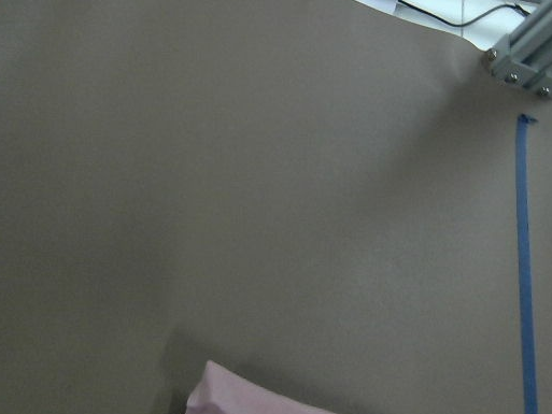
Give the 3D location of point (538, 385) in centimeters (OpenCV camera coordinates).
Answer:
(16.6, 11.3, 31.8)

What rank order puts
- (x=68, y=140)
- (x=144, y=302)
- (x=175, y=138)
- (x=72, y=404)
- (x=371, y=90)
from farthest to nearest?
1. (x=371, y=90)
2. (x=175, y=138)
3. (x=68, y=140)
4. (x=144, y=302)
5. (x=72, y=404)

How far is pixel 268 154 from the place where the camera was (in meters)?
0.330

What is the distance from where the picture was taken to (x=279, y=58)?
365mm

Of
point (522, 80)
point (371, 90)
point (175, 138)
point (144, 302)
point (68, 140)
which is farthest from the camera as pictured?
point (522, 80)

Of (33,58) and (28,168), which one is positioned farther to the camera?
(33,58)

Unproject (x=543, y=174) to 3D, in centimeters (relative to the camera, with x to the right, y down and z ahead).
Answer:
(21.3, -2.6, 39.4)

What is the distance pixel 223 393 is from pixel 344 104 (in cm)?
21.5

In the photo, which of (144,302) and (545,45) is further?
(545,45)

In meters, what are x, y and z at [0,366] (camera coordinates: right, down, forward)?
(-0.131, 0.076, 0.242)

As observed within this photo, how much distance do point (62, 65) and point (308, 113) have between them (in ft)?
0.535

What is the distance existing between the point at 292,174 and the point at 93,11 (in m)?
0.174

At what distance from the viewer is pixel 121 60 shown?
12.85 inches

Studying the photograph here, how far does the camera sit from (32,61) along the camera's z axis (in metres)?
0.308

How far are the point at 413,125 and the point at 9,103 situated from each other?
0.897ft

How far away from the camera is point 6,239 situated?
10.41 inches

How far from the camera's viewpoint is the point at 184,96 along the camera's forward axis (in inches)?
12.97

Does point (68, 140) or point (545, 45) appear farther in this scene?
point (545, 45)

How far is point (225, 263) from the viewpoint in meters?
0.292

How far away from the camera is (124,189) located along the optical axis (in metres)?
0.293

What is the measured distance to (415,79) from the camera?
396 millimetres

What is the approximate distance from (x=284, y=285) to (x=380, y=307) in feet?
0.203

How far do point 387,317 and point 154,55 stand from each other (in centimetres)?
22.8
